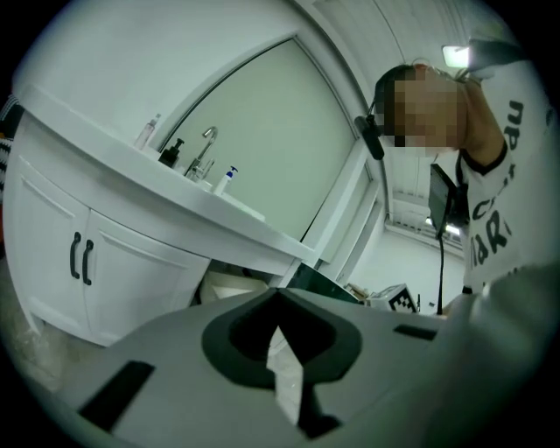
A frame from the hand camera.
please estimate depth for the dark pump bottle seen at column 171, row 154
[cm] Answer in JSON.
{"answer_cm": 43.4}

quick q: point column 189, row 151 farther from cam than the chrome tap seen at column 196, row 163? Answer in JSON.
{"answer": true}

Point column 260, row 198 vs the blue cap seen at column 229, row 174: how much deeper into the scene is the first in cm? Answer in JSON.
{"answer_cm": 46.0}

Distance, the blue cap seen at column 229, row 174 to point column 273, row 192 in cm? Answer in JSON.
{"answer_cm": 55.1}

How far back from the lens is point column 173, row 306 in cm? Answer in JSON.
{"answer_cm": 26.8}

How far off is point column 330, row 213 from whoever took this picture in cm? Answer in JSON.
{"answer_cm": 144.9}

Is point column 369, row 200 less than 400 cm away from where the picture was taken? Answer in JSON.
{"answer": true}

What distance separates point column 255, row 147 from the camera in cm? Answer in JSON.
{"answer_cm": 89.8}

